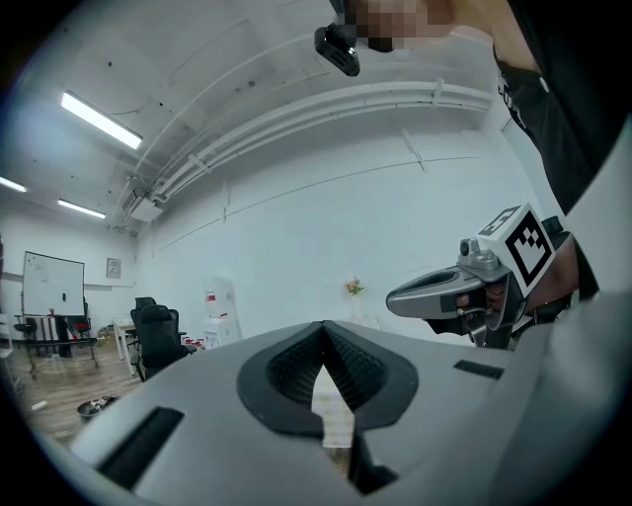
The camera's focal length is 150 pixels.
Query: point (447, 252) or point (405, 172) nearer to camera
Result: Point (447, 252).
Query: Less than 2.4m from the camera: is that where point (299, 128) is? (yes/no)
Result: Yes.
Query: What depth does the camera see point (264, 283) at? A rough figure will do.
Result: 1.5m.
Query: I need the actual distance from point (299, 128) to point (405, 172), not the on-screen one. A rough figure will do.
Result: 1.2m.
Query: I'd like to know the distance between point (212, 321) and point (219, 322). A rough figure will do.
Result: 0.1m.
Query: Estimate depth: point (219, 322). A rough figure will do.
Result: 1.3m.
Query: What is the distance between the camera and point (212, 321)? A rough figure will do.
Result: 1.3m.
